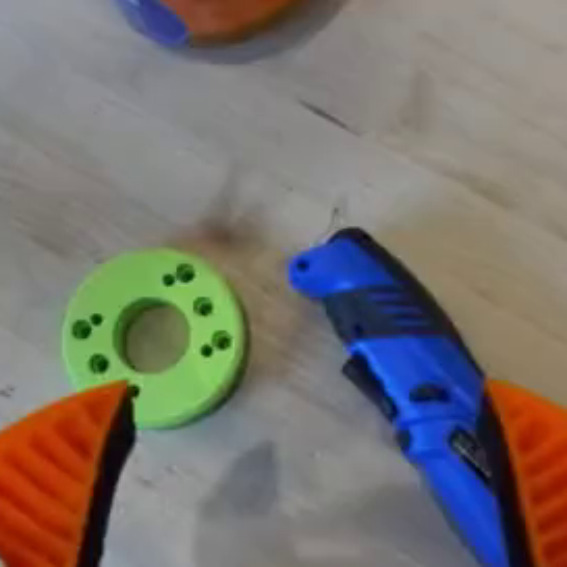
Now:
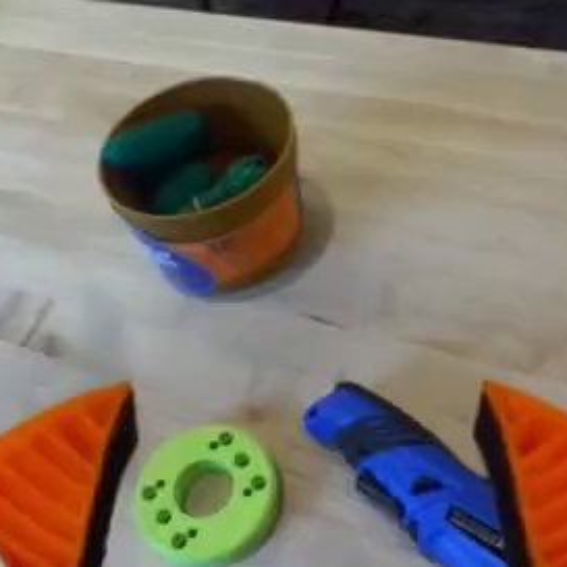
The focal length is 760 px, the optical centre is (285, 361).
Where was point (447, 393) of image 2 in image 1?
[472, 255]
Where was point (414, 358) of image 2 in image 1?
[438, 196]
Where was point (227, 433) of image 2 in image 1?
[187, 264]
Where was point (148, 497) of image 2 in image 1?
[79, 333]
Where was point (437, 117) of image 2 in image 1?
out of view
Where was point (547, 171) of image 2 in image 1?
out of view
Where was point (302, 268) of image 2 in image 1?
[311, 33]
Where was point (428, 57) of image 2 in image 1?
out of view
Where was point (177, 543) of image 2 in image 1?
hidden
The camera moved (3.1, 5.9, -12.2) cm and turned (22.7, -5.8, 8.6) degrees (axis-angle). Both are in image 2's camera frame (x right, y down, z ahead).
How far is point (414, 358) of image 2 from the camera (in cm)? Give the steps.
In image 1: (438, 196)
Lens distortion: small
Corrected for the turn = (438, 196) rotated by (-22.7, 5.8, -8.6) degrees = (514, 473)
Disparity in y = 473 − 358 = 115 px
Pixels from centre = 473 − 361 = 112 px
Depth = (focal length × move down − pixels from centre × move ahead) ÷ disparity = (760 × 5.9 − 112 × (-12.2)) ÷ 115 = (4484 − (-1366.4)) ÷ 115 = 5850.4 ÷ 115 = 50.9 cm
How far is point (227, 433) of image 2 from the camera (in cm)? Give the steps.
In image 1: (187, 264)
Lens distortion: small
Corrected for the turn = (187, 264) rotated by (-22.7, 5.8, -8.6) degrees = (273, 580)
Disparity in y = 580 − 433 = 147 px
Pixels from centre = 580 − 361 = 219 px
Depth = (focal length × move down − pixels from centre × move ahead) ÷ disparity = (760 × 5.9 − 219 × (-12.2)) ÷ 147 = (4484 − (-2671.8)) ÷ 147 = 7155.8 ÷ 147 = 48.7 cm
